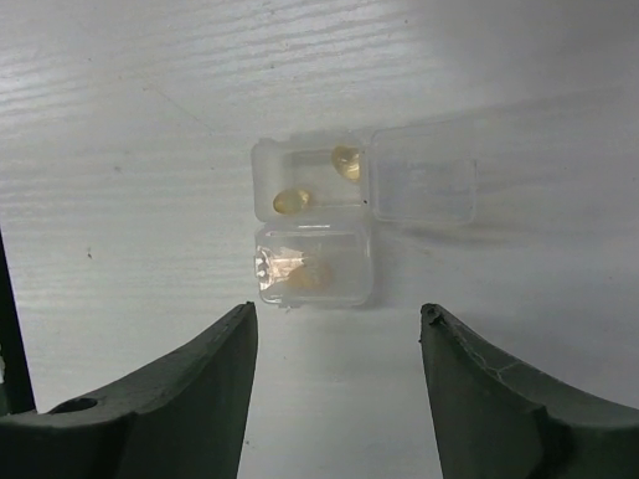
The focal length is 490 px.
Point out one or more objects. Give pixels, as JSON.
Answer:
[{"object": "clear box", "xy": [317, 223]}]

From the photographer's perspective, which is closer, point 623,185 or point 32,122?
point 623,185

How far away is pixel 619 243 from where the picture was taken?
159 millimetres

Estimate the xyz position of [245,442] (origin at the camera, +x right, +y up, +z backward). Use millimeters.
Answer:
(-32, -87, -205)

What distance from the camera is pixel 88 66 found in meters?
0.20

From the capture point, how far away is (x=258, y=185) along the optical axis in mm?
188

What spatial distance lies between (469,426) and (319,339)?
0.338 feet

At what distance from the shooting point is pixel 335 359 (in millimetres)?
190

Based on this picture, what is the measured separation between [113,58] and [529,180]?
16.5cm

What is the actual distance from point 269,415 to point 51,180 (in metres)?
0.14

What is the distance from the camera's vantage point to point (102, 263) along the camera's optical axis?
211mm

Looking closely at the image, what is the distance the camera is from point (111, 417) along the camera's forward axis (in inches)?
2.61

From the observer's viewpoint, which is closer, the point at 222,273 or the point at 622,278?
the point at 622,278

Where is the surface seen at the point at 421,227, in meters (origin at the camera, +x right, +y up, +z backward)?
(0.037, 0.004, -0.175)

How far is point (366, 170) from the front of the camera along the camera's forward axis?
17.7 cm

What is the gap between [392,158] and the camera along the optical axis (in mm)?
174

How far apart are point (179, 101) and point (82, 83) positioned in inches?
1.71

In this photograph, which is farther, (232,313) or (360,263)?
(360,263)
